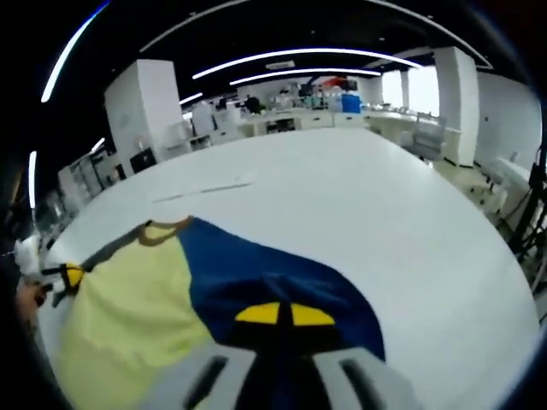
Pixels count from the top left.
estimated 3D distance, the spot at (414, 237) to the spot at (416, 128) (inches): 102.7
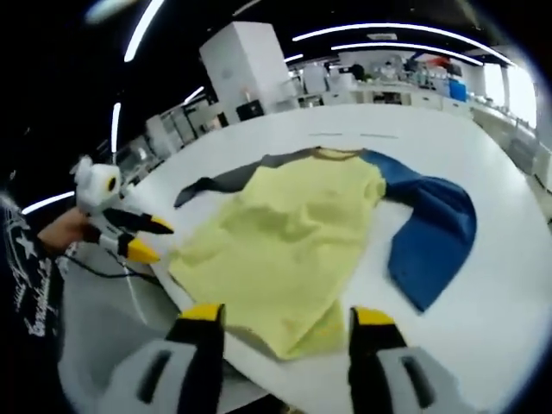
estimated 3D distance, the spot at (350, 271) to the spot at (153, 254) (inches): 9.9
